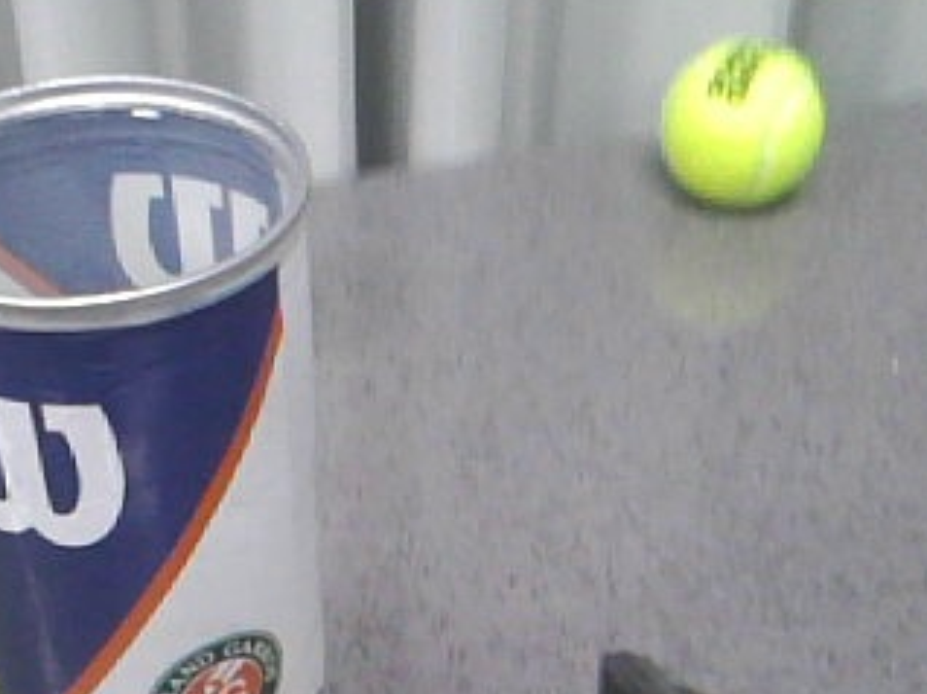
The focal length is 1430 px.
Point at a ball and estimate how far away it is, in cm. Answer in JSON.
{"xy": [744, 112], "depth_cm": 58.9}
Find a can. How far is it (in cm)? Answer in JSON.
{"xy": [91, 243], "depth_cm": 27.5}
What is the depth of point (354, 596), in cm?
45.4
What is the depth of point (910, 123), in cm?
68.9
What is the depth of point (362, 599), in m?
0.45
